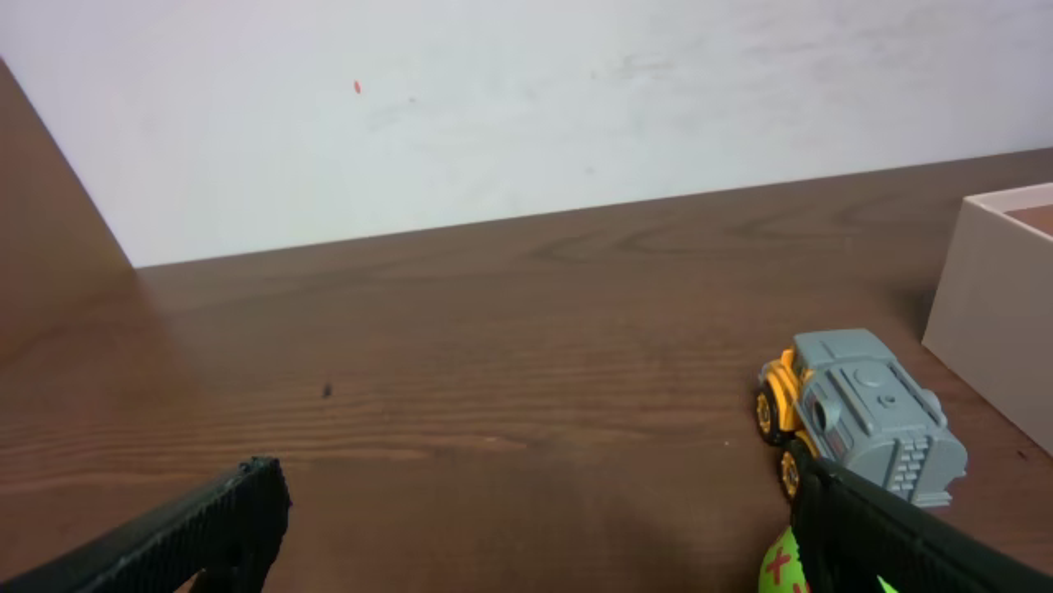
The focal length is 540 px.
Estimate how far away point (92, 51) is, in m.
0.518
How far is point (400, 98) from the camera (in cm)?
53.8
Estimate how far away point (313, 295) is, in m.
0.530
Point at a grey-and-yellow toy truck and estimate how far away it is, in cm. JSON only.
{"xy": [846, 410], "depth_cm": 22.6}
